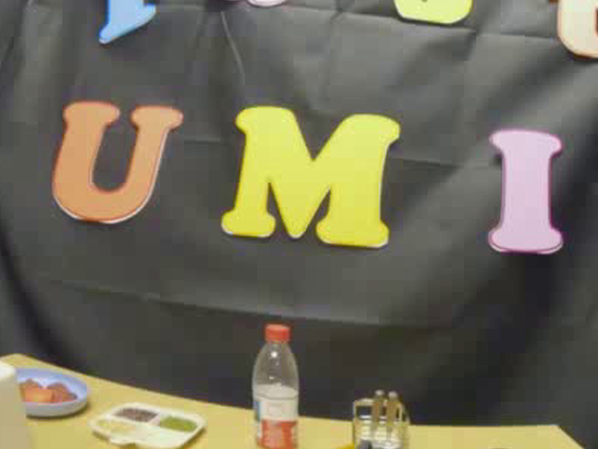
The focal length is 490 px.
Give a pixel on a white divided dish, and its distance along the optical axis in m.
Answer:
[148,426], 0.693 m

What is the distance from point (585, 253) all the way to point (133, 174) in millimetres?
1061

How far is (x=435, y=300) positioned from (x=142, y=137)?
0.801 m

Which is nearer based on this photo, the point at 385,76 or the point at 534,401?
the point at 534,401

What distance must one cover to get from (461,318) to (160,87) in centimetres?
93.7

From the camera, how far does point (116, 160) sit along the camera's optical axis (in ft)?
3.667

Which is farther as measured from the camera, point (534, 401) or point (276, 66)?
point (276, 66)

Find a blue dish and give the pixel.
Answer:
(52, 393)

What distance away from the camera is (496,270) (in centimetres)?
97.0

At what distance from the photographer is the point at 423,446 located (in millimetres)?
680

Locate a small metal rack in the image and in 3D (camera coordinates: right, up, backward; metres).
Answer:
(382, 431), at (0.091, -0.322, -0.614)

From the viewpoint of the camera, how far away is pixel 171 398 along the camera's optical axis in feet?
2.979

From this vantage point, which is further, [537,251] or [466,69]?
[466,69]

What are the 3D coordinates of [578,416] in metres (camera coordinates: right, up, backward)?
(0.581, -0.507, -0.885)

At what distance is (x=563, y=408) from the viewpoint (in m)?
0.901

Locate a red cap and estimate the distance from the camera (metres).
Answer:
[279,334], 0.669 metres

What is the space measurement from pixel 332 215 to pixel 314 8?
58.8 cm

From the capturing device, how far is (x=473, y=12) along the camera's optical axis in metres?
1.060

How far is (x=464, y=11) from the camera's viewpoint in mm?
1062

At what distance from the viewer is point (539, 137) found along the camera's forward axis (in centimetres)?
98.6

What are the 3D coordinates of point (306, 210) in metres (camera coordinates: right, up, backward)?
(0.016, 0.033, -1.048)
